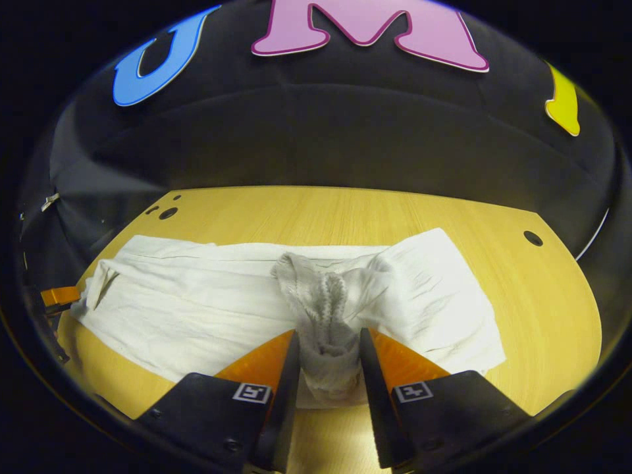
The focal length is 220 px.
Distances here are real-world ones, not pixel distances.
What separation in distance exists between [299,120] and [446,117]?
257mm

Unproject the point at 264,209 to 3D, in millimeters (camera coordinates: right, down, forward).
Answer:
(-101, -61, 406)

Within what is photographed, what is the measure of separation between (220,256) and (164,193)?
0.437 metres

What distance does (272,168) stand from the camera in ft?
1.386

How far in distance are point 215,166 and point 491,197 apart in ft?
2.178

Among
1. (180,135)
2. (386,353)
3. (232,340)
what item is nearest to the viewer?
(386,353)

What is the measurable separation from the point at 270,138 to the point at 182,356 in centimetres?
41.2

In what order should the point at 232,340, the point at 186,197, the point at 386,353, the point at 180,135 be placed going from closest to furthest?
the point at 386,353 → the point at 232,340 → the point at 180,135 → the point at 186,197

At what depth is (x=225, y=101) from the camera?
0.282 m

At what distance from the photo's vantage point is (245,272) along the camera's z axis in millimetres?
267

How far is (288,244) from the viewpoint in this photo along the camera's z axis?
0.327 meters

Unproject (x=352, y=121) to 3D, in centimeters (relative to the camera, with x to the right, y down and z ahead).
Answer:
(5.8, -22.4, 30.5)

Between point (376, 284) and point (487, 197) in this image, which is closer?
point (376, 284)

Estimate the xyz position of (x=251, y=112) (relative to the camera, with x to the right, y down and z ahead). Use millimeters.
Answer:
(-120, -254, 307)

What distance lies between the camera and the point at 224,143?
0.371m

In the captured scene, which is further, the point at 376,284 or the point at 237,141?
the point at 237,141

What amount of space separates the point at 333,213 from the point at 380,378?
336 mm

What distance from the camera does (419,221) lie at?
14.02 inches

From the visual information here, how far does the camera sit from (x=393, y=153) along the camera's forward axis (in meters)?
0.347

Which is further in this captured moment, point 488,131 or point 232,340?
point 488,131

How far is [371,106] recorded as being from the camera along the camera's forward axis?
0.900ft

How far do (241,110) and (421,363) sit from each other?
44.5cm

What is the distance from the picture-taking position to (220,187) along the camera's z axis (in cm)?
50.9
